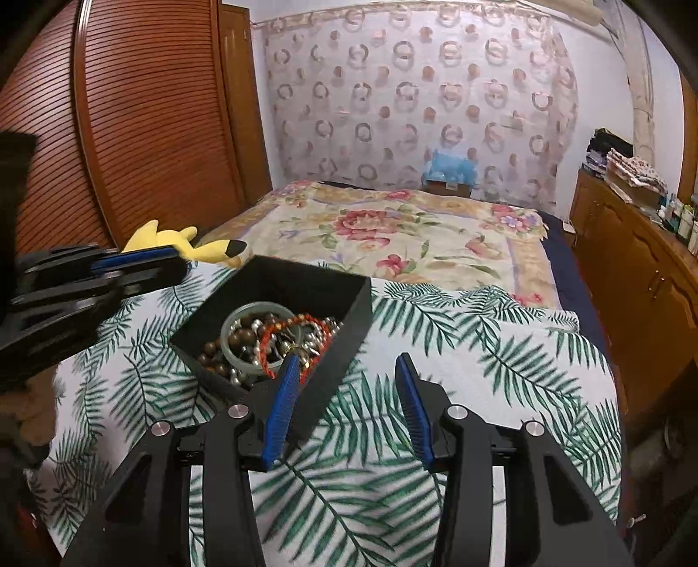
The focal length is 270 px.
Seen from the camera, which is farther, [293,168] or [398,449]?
[293,168]

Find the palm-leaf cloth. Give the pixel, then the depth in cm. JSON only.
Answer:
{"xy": [480, 371], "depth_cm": 20.0}

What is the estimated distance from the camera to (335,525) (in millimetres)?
124

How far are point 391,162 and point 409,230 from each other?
1.102 meters

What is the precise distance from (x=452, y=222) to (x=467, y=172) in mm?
863

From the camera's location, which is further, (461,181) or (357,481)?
(461,181)

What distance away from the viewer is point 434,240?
36.12 inches

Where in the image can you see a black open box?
[349,305]

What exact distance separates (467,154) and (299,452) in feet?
6.448

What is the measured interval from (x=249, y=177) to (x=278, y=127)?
96.6 cm

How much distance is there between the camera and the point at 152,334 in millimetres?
267

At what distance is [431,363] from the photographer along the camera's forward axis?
0.703 ft

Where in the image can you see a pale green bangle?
(227, 340)

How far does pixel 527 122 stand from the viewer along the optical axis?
1197 mm

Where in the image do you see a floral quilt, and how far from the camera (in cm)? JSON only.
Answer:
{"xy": [393, 236], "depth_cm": 96.0}

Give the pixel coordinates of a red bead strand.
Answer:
(279, 327)

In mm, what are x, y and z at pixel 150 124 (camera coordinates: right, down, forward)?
(-742, -639, 650)

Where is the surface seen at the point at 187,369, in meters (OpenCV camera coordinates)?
(-0.159, 0.075, 0.227)

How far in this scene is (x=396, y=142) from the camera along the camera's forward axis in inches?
66.39

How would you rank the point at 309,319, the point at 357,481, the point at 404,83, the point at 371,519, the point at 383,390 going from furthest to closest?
1. the point at 404,83
2. the point at 309,319
3. the point at 383,390
4. the point at 357,481
5. the point at 371,519

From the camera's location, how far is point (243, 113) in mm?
1600

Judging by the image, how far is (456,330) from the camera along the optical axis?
0.237 m
